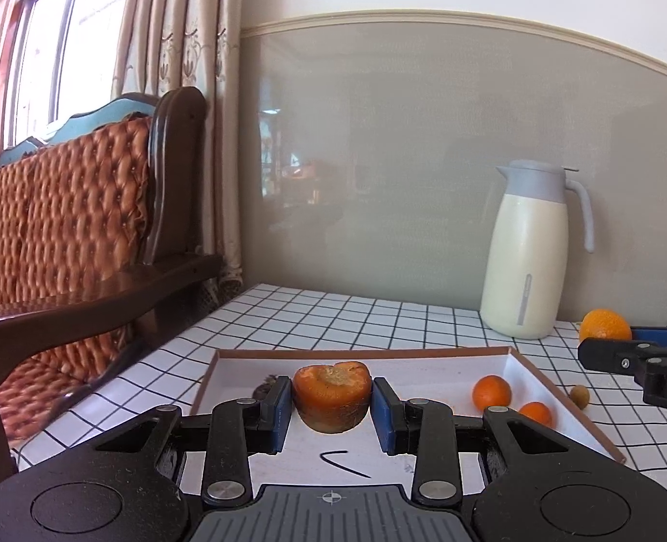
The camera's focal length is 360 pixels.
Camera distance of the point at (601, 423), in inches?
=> 11.4
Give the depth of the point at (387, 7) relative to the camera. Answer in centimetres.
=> 58.9
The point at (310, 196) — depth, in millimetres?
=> 710
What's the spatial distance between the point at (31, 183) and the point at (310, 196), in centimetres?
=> 77.3
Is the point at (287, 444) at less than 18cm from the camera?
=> No
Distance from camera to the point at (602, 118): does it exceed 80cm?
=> No
